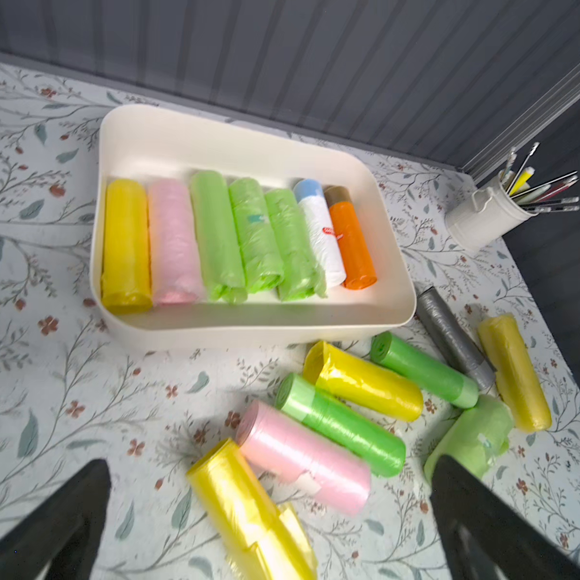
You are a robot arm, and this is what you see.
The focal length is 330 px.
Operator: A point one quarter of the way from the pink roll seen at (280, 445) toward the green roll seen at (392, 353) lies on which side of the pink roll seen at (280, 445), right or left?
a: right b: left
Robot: a
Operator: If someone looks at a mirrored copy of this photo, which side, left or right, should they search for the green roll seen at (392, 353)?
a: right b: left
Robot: b
